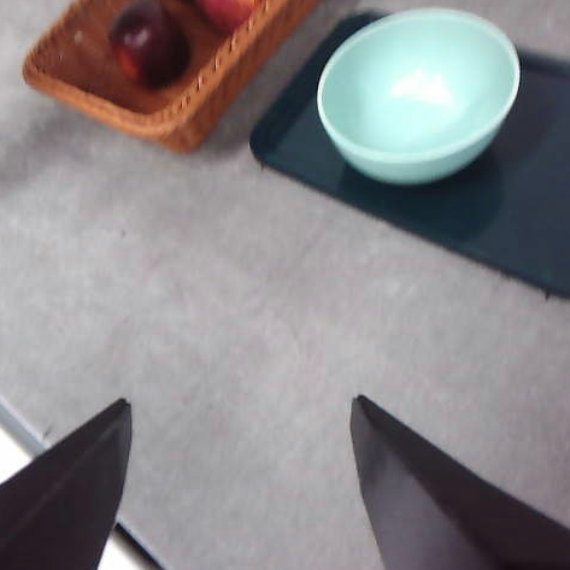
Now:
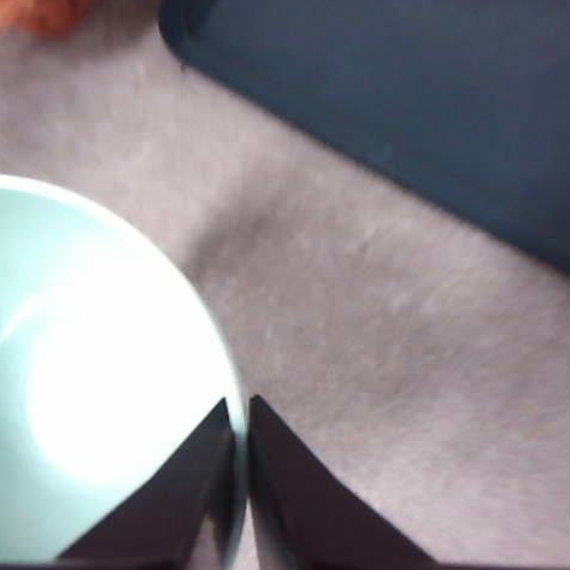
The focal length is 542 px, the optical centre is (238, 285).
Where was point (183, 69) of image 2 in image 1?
[263, 167]
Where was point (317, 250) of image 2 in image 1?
[341, 260]
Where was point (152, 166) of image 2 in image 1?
[241, 219]
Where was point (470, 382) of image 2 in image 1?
[437, 331]
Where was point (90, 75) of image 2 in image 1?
[206, 172]
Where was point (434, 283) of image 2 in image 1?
[414, 276]
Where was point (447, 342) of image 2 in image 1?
[422, 309]
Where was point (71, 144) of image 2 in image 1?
[192, 208]
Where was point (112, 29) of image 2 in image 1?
[221, 148]
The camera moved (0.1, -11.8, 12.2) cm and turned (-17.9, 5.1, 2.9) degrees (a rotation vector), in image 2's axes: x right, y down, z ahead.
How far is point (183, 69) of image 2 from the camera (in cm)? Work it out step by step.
Same point in image 1: (263, 167)
Lens distortion: small
Without the rotation = (263, 167) rotated by (17.9, -5.1, -2.9) degrees = (203, -30)
Shift in y = -30 − 69 = -99 px
Pixels from centre = -30 − 285 = -315 px
Depth = (focal length × move down − pixels from centre × move ahead) ÷ shift = (542 × (-11.8) − (-315) × 12.2) ÷ (-99) = (-6395.6 − (-3843)) ÷ (-99) = -2552.6 ÷ (-99) = 25.8 cm
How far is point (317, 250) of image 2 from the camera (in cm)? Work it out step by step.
Same point in image 1: (341, 260)
Lens distortion: small
Without the rotation = (341, 260) rotated by (17.9, -5.1, -2.9) degrees = (291, 79)
Shift in y = 79 − 250 = -171 px
Pixels from centre = 79 − 285 = -206 px
Depth = (focal length × move down − pixels from centre × move ahead) ÷ shift = (542 × (-11.8) − (-206) × 12.2) ÷ (-171) = (-6395.6 − (-2513.2)) ÷ (-171) = -3882.4 ÷ (-171) = 22.7 cm
